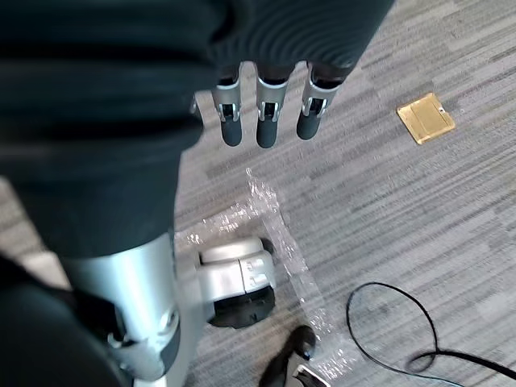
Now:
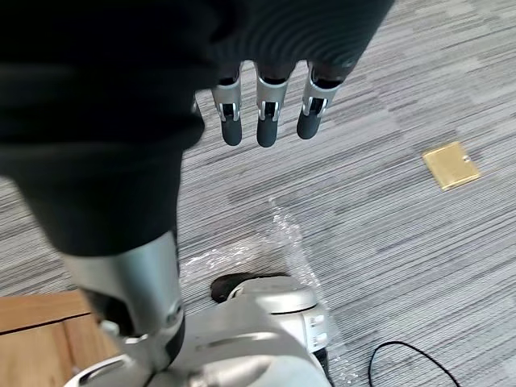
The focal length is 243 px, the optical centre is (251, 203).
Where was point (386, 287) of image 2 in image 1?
[362, 243]
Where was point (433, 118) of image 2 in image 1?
[407, 70]
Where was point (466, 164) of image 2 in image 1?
[441, 116]
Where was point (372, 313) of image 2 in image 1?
[348, 268]
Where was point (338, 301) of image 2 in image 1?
[315, 260]
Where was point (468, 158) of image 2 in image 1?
[443, 109]
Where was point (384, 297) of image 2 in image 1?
[359, 252]
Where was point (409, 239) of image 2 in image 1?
[383, 196]
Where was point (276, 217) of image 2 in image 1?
[253, 187]
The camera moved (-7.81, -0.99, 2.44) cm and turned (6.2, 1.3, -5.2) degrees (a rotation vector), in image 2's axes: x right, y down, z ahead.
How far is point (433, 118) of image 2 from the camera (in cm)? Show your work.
Same point in image 1: (407, 70)
Lens distortion: small
With the camera's turn undone = (407, 70) rotated by (-6.2, -1.3, 5.2) degrees = (402, 117)
Disparity in x = 402 - 433 = -31 px
Pixels from centre = 402 - 251 = 151 px
Depth = (focal length * move right - pixels from centre * move ahead) / disparity = (243 * (-7.81) - 151 * 2.44) / (-31) = (-1897.83 - 368.44) / (-31) = -2266.27 / (-31) = 73.1 cm
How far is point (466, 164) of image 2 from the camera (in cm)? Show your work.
Same point in image 1: (441, 116)
Lens distortion: small
With the camera's turn undone = (441, 116) rotated by (-6.2, -1.3, 5.2) degrees = (433, 162)
Disparity in x = 433 - 466 = -33 px
Pixels from centre = 433 - 251 = 182 px
Depth = (focal length * move right - pixels from centre * move ahead) / disparity = (243 * (-7.81) - 182 * 2.44) / (-33) = (-1897.83 - 444.08) / (-33) = -2341.91 / (-33) = 71.0 cm
